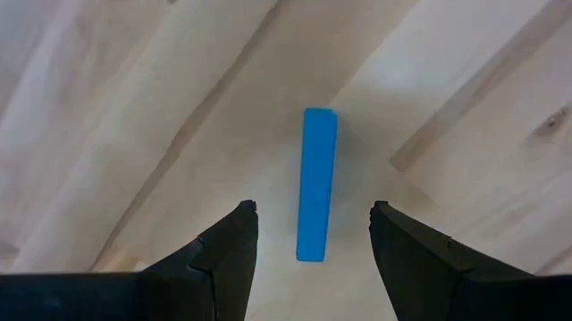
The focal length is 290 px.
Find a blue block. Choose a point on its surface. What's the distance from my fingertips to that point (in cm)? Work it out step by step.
Where the fingertips would meet: pixel (315, 213), depth: about 11.0 cm
Blue block: pixel (320, 119), depth: about 12.9 cm
Ahead = object depth - fingertip depth = 12.9 - 11.0 = 1.9 cm
Right of the fingertips: about 0.4 cm
Down from the fingertips: about -3.9 cm
Distance = sqrt(ahead^2 + right^2 + down^2) = sqrt(1.9^2 + 0.4^2 + (-3.9)^2) = 4.4 cm
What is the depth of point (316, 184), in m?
0.14
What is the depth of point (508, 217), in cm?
16.3
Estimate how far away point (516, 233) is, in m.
0.17
